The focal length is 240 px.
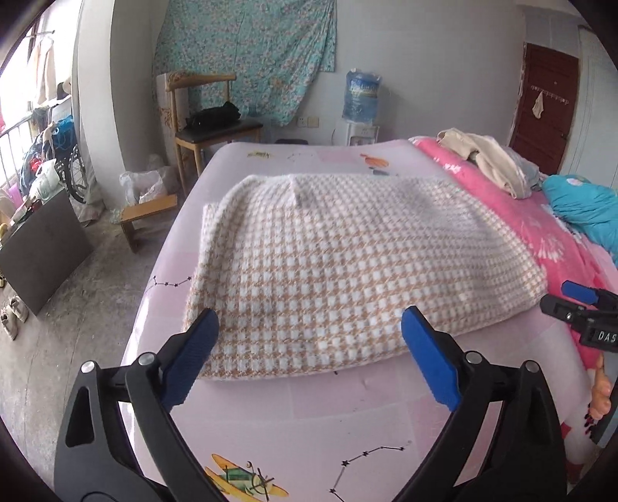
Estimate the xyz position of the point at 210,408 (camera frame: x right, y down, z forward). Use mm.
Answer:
(-82, 132, 148)

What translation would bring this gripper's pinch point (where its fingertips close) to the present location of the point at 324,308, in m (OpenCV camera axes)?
(0.013, 0.020, 0.076)

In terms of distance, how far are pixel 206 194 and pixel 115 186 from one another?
1259 mm

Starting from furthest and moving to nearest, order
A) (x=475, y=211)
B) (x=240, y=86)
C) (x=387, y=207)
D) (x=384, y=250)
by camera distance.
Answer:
(x=240, y=86) → (x=475, y=211) → (x=387, y=207) → (x=384, y=250)

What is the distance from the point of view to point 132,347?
6.91 inches

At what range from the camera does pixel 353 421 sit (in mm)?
152

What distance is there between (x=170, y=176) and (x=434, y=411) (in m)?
1.58

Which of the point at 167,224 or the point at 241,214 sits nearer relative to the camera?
the point at 241,214

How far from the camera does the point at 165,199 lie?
0.92 m

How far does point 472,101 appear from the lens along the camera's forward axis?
1.61 m

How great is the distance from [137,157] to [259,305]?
1520mm

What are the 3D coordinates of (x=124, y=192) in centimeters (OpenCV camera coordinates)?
(-113.5, -33.2, 109.6)

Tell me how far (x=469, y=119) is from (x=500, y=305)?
2445 millimetres

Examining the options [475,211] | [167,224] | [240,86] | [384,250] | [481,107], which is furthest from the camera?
[481,107]

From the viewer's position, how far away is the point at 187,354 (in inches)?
3.10

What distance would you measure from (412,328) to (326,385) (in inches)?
4.43

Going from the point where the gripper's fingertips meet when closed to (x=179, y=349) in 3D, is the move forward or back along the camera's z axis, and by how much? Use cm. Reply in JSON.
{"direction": "back", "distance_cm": 5.5}

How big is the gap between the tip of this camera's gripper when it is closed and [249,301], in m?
0.09

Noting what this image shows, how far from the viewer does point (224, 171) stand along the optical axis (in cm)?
46.6

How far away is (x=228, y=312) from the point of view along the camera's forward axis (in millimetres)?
190

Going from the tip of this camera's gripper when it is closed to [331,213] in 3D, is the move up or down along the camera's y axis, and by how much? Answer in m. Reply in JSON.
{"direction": "up", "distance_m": 0.071}

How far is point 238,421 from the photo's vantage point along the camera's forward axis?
0.474 feet

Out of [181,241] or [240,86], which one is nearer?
[181,241]

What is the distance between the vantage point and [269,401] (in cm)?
16.1

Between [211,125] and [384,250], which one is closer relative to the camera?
[384,250]

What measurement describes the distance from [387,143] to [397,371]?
647mm

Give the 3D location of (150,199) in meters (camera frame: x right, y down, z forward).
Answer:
(-0.854, -0.252, 1.040)
